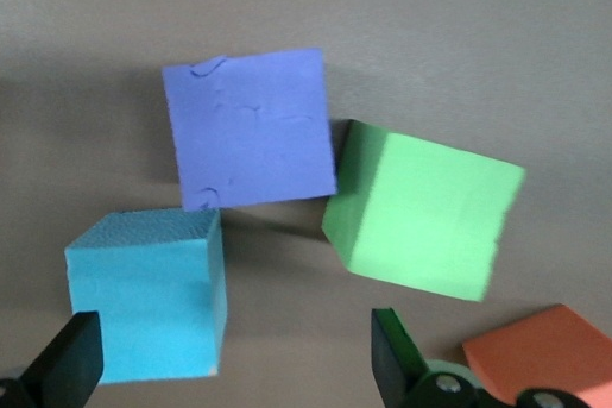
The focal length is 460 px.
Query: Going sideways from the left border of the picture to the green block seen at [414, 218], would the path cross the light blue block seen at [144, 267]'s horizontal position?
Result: yes
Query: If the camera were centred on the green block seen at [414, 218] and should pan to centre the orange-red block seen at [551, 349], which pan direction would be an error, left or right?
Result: left
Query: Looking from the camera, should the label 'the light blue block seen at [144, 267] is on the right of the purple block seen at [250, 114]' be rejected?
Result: yes
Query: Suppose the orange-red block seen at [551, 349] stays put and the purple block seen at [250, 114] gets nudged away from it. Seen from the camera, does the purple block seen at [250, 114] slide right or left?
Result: left
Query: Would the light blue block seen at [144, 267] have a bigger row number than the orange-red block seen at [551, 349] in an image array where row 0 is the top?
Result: no
